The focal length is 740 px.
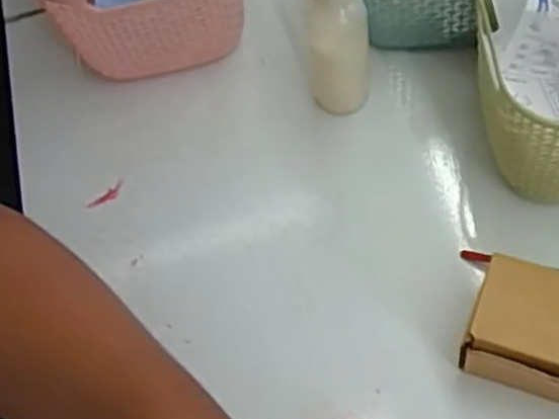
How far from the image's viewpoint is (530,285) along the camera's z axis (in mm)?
330

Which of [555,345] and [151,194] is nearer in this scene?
[555,345]

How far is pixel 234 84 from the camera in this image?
473 millimetres

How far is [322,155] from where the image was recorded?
1.431 ft

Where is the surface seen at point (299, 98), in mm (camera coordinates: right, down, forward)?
(13, -69, 459)

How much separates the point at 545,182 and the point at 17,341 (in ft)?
0.832

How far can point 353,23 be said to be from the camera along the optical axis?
1.263 ft

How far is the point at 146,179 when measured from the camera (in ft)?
1.459

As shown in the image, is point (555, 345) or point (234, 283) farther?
point (234, 283)

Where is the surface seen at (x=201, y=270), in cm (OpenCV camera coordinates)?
(-4.2, 3.3, 41.3)

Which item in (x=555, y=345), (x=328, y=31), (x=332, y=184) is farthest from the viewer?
(x=332, y=184)

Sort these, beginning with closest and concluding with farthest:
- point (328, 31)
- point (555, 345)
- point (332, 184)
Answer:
point (555, 345)
point (328, 31)
point (332, 184)

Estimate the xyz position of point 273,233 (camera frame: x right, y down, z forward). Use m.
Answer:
(-0.002, 0.013, 0.419)

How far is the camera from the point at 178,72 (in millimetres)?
476

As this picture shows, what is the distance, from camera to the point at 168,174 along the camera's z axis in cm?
44.7

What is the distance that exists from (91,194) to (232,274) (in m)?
0.099

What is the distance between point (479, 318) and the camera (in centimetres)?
32.4

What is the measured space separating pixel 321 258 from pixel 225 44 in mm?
155

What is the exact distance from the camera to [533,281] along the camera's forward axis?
0.331 meters

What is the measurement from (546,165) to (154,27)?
235 mm

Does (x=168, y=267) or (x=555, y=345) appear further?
(x=168, y=267)

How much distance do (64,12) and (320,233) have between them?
0.186 meters

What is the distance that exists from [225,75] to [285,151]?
0.071m
